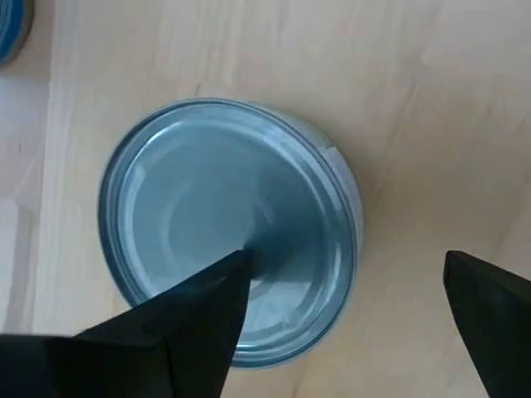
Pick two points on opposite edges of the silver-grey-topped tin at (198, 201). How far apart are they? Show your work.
Actual span ≈ 7.9 cm
Edges: (114, 150), (348, 293)
Span in pixels = √((348 - 114)² + (293 - 150)²) = 274 px
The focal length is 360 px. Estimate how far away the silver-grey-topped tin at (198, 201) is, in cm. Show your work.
Depth = focal length · actual span / span in pixels = 360 · 7.9 / 274 = 10.4 cm
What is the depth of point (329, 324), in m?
0.10
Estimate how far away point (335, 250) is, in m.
0.10
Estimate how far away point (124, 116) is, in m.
0.13
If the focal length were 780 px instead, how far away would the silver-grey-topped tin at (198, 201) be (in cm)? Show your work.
Depth = focal length · actual span / span in pixels = 780 · 7.9 / 274 = 22.5 cm
